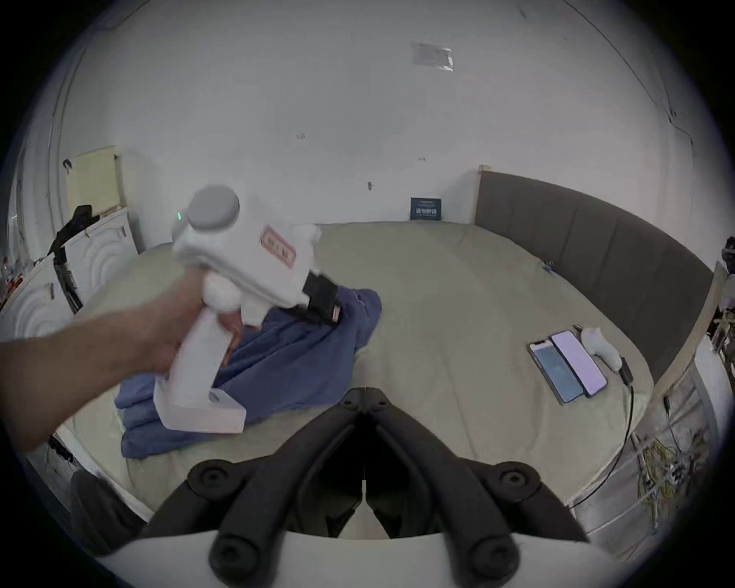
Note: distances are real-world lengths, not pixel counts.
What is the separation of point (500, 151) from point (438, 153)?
1.334 ft

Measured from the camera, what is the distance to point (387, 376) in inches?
12.08

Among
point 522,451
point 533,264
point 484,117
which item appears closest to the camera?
point 522,451

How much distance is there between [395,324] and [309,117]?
104.3 centimetres

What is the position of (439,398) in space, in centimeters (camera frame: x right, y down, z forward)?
(10.1, 14.5, 27.2)

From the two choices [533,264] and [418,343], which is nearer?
[418,343]

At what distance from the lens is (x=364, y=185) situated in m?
1.013

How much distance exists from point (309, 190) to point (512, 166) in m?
1.191

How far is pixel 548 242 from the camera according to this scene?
552mm

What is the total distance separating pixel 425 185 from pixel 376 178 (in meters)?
0.265

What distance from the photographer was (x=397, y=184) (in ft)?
3.363

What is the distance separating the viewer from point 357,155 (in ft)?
3.054

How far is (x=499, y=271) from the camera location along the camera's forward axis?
1.822 feet

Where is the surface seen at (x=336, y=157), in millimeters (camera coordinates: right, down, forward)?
(-152, -670, 925)

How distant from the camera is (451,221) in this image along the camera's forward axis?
1.150 meters

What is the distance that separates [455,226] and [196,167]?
142.5 cm

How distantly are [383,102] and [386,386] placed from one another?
1.173 meters

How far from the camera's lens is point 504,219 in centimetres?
78.4

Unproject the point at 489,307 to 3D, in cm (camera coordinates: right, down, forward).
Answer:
(26.7, 2.8, 43.2)

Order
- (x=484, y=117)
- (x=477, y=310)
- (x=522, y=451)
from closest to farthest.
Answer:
1. (x=522, y=451)
2. (x=477, y=310)
3. (x=484, y=117)

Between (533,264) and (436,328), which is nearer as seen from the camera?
(436,328)

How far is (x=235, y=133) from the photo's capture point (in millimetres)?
770

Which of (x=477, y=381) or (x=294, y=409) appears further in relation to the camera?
(x=477, y=381)
